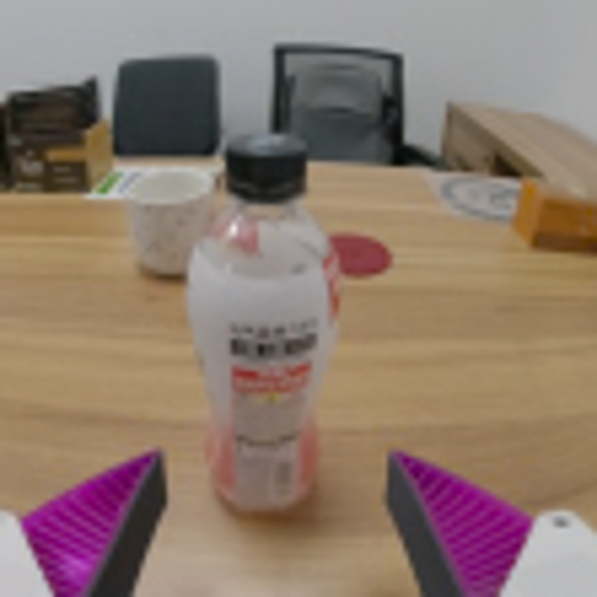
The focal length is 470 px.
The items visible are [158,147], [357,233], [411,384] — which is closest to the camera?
[411,384]

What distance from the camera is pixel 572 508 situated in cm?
26.1

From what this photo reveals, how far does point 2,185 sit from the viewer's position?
64.2 cm

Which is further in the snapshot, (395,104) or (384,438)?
(395,104)

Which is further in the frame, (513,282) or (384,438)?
(513,282)

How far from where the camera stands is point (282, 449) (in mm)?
226

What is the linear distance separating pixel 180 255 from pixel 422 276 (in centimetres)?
25.5

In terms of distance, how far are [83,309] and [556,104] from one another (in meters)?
1.72

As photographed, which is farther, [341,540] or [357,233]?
[357,233]

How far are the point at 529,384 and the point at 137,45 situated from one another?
1825mm

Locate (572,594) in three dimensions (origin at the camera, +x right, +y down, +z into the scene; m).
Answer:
(0.054, 0.058, 0.065)

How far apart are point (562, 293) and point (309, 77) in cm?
104.4

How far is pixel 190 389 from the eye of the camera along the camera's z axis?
0.35 meters

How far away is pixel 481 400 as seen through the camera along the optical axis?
1.151ft

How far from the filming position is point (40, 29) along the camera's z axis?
58.99 inches

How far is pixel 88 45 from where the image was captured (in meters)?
1.57

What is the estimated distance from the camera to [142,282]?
0.46 metres

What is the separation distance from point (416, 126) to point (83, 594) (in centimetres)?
195.8

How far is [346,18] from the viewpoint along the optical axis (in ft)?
5.12

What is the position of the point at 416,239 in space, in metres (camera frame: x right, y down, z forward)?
(0.147, -0.073, 0.569)

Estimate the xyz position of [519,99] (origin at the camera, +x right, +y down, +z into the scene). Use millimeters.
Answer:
(945, -833, 1709)

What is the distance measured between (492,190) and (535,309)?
0.34 metres

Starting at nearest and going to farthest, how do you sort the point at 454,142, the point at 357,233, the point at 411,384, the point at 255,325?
1. the point at 255,325
2. the point at 411,384
3. the point at 357,233
4. the point at 454,142
